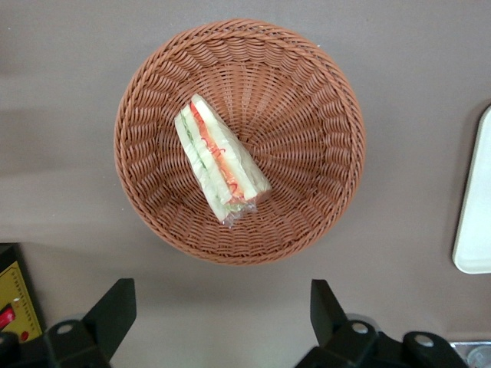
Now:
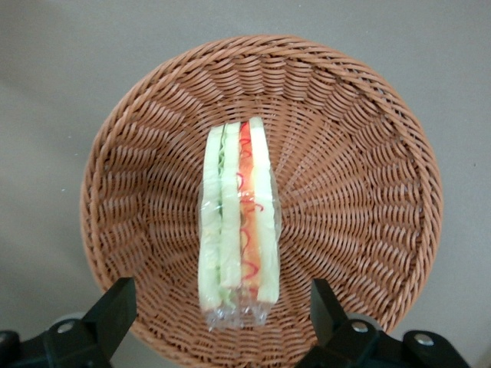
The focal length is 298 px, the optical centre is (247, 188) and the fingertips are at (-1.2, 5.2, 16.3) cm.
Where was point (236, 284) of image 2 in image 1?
[229, 198]
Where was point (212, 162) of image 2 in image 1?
[186, 139]
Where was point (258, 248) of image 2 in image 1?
[231, 172]
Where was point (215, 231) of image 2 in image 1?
[206, 178]
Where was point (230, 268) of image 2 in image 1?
[221, 192]
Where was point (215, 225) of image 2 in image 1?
[204, 175]
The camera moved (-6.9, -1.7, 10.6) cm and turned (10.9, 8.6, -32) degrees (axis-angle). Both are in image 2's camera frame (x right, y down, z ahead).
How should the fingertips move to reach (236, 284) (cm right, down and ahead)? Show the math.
Match in image 1: (229, 198)
Lens distortion: small
With the camera's turn undone = (229, 198) rotated by (-10.9, -8.6, 32) degrees = (166, 229)
Disparity in x = 166 − 236 = -70 px
Pixels from centre = 166 − 247 = -81 px
Depth = (focal length × move right − pixels from centre × move ahead) / disparity = (298 × (-6.9) − (-81) × 10.6) / (-70) = (-2056.2 − (-858.6)) / (-70) = -1197.6 / (-70) = 17.1 cm
Right of the camera = (x − centre x) × depth / focal length = (236 − 247) × 17.1 / 298 = -0.6 cm
Down from the camera = (y − centre y) × depth / focal length = (284 − 188) × 17.1 / 298 = 5.5 cm
From the fingertips = (right, down, depth) − fingertips = (-0.6, 5.5, 17.1) − (-1.2, 5.2, 16.3) = (0.6, 0.3, 0.8) cm
If I closed now, would that point be between the fingertips? maybe
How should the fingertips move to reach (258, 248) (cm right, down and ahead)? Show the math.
Match in image 1: (231, 172)
Lens distortion: small
With the camera's turn undone = (231, 172) rotated by (-10.9, -8.6, 32) degrees = (183, 208)
Disparity in x = 183 − 258 = -75 px
Pixels from centre = 183 − 247 = -64 px
Depth = (focal length × move right − pixels from centre × move ahead) / disparity = (298 × (-6.9) − (-64) × 10.6) / (-75) = (-2056.2 − (-678.4)) / (-75) = -1377.8 / (-75) = 18.4 cm
Right of the camera = (x − centre x) × depth / focal length = (258 − 247) × 18.4 / 298 = 0.7 cm
Down from the camera = (y − centre y) × depth / focal length = (248 − 188) × 18.4 / 298 = 3.7 cm
From the fingertips = (right, down, depth) − fingertips = (0.7, 3.7, 18.4) − (-1.2, 5.2, 16.3) = (1.9, -1.5, 2.1) cm
If I closed now, would that point be between the fingertips? no
